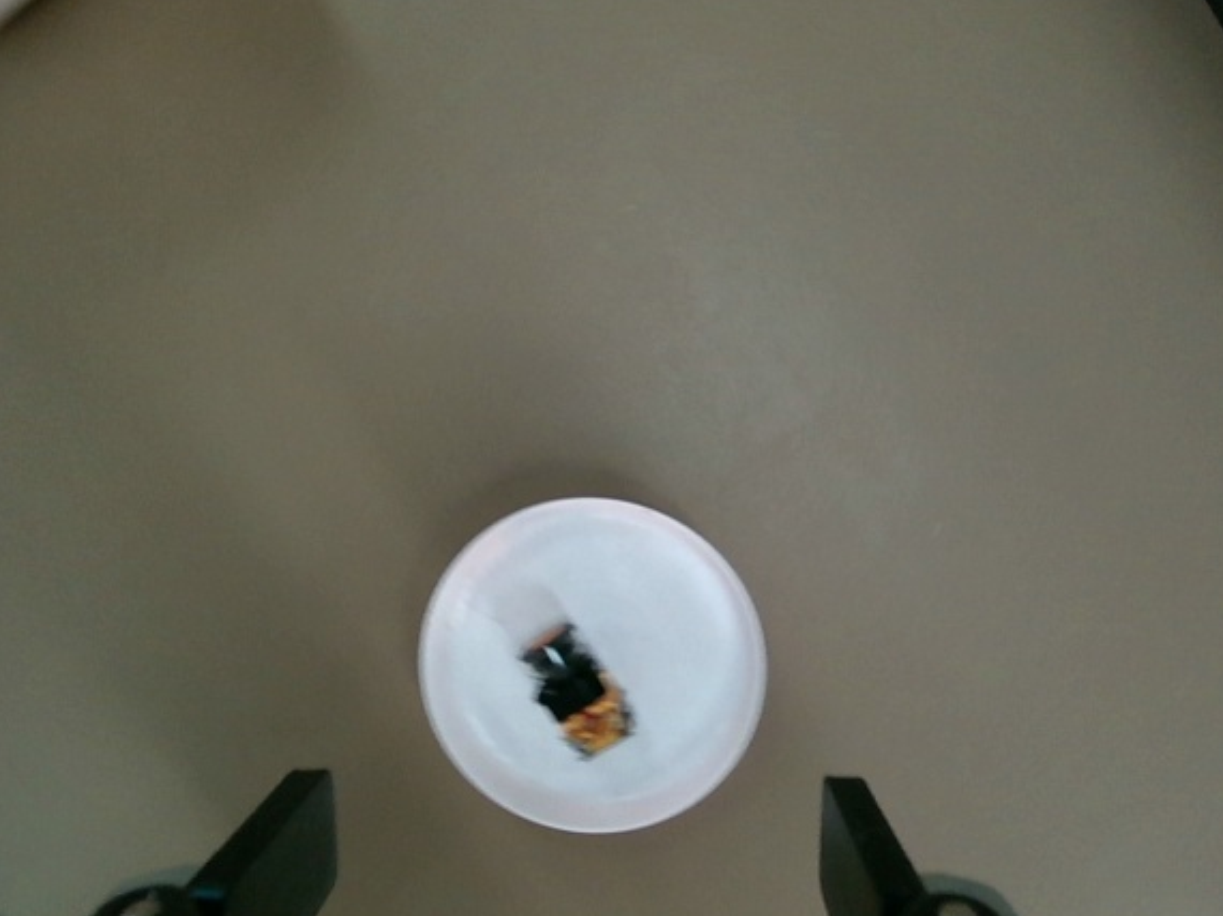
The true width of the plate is 0.185 meters.
